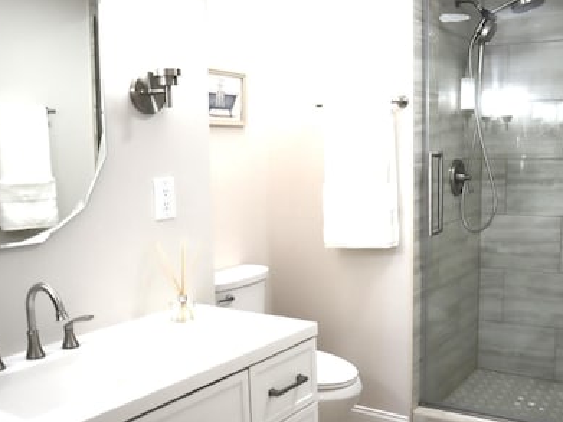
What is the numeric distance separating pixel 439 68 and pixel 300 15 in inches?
28.5

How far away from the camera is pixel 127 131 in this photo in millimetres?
2078

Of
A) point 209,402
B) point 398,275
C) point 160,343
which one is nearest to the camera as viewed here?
point 209,402

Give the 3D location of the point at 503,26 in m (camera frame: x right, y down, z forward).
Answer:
(1.15, -0.95, 3.30)

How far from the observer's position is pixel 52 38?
189 cm

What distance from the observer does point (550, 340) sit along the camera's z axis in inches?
136

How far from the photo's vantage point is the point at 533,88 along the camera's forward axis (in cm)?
333

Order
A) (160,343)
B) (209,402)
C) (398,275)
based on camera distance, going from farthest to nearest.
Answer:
(398,275) > (160,343) > (209,402)

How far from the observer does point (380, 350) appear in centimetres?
310

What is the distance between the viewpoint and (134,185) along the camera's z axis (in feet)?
6.91

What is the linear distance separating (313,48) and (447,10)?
0.66 m

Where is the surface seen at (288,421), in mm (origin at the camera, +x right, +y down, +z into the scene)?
(21, 622, 1887)

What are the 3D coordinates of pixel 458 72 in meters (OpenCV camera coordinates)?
(0.89, -0.69, 3.22)

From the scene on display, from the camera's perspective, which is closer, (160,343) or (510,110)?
(160,343)

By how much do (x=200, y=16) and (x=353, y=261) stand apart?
1.40 meters

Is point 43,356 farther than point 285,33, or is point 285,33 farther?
point 285,33

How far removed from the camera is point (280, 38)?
3.26m

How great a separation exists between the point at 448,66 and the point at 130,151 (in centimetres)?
176

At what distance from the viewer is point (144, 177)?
2135 millimetres

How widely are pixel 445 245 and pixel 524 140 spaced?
73 cm

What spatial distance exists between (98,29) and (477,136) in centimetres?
205

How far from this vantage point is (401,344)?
303cm

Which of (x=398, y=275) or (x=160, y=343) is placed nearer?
(x=160, y=343)
